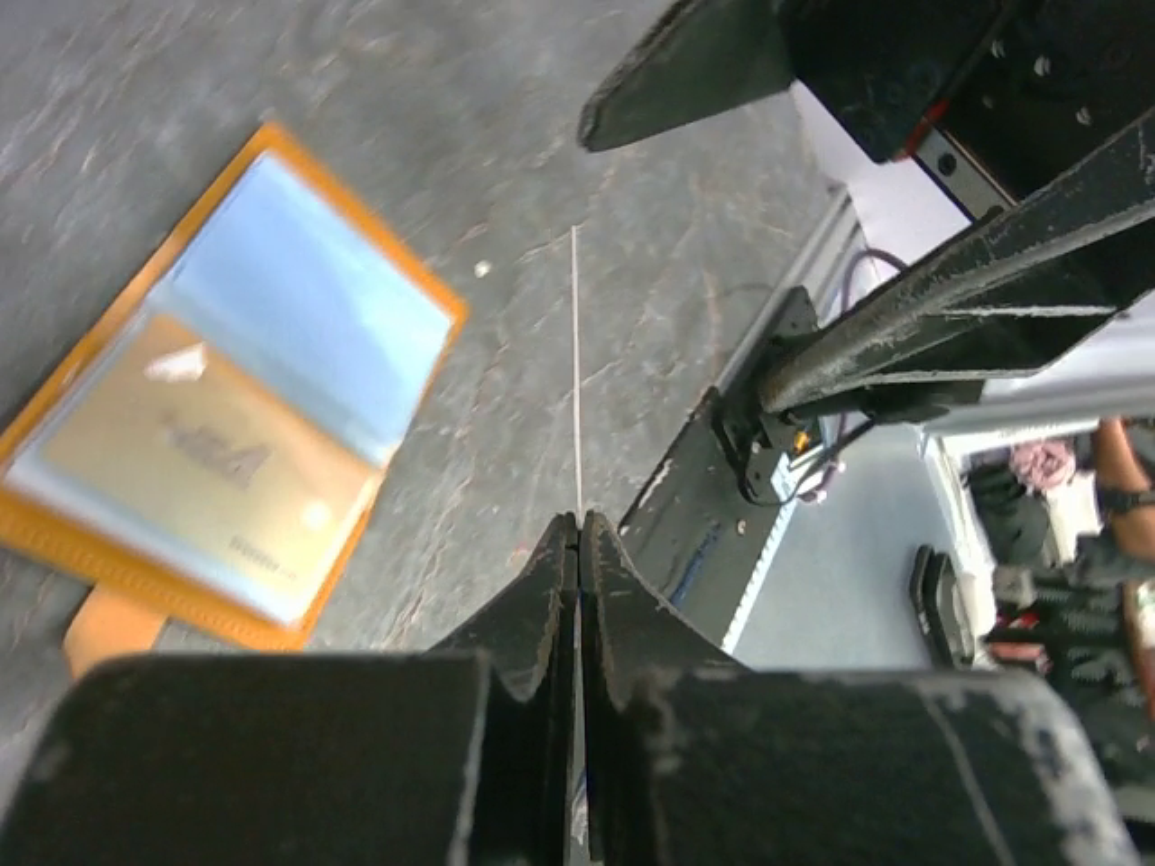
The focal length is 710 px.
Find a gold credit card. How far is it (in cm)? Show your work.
Location: (174, 437)
Endpoints: (94, 381), (339, 551)
Apparent span = sqrt((339 - 94)**2 + (551 - 381)**2) = 298 px
Actual span ~ 8.9 cm
Distance from the camera = focal length * actual span / apparent span = 710 * 8.9 / 298 = 21.2 cm
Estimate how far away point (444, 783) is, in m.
0.030
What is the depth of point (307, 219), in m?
0.250
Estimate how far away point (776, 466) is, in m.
0.502
